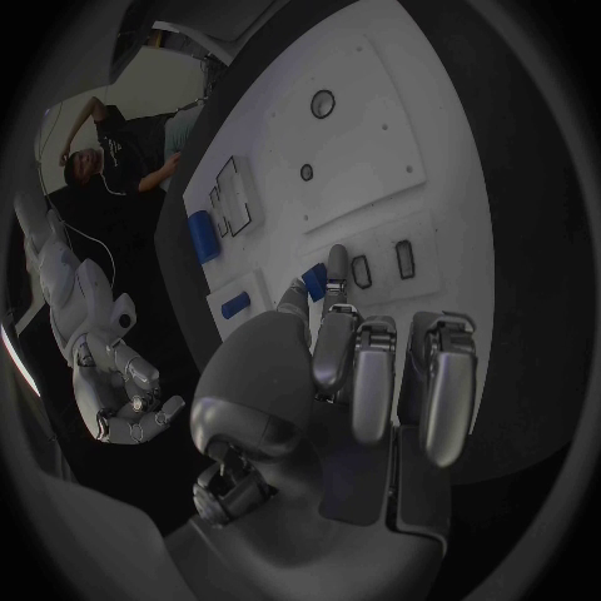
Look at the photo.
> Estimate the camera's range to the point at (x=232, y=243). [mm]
217 millimeters
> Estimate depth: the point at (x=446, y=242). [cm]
9 centimeters
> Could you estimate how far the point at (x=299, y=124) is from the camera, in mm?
114 millimeters
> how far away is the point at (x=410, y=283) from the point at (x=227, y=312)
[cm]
19 centimeters
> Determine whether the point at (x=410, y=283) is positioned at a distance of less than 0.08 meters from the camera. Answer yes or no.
no
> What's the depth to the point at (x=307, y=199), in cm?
14 centimeters
